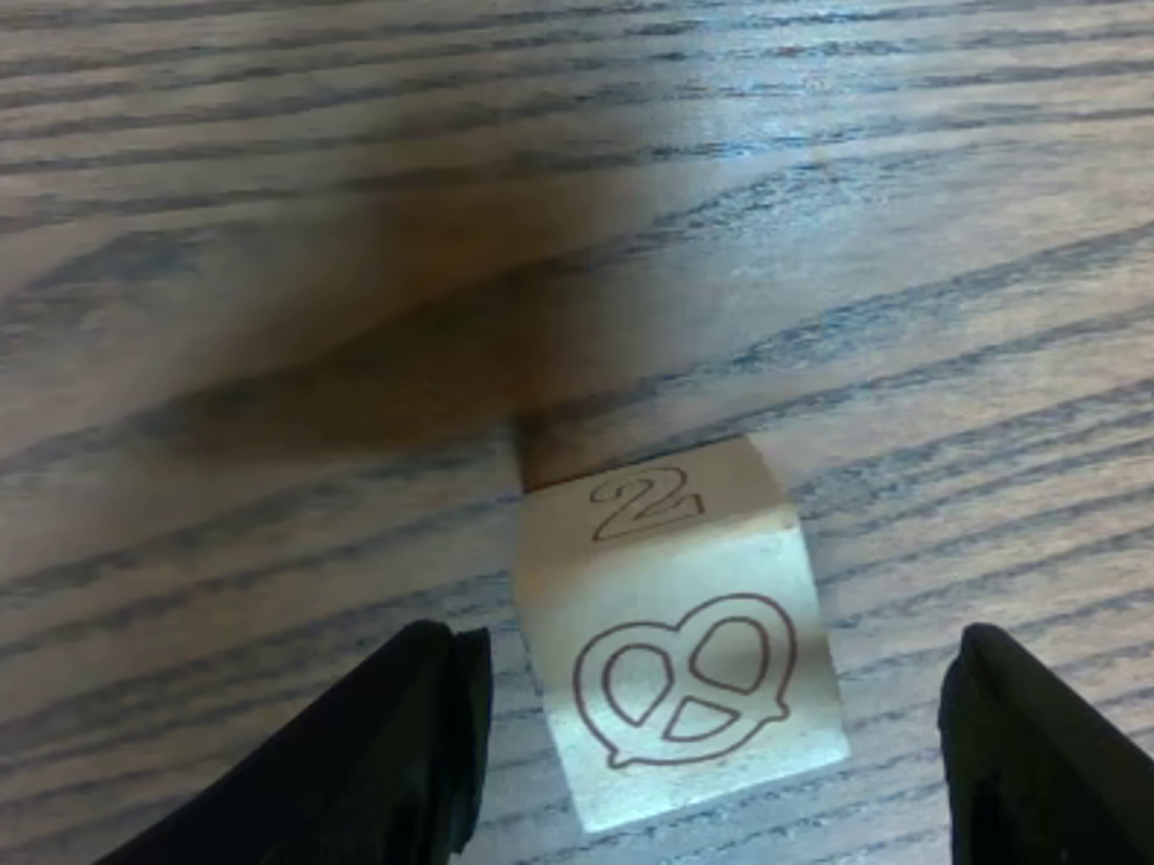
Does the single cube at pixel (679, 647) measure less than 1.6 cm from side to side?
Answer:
No.
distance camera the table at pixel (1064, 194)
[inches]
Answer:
4.9 in, roughly.
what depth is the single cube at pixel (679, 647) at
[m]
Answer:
I'd estimate 0.098 m.
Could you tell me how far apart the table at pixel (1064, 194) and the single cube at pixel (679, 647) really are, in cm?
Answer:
Estimated: 7.7 cm.
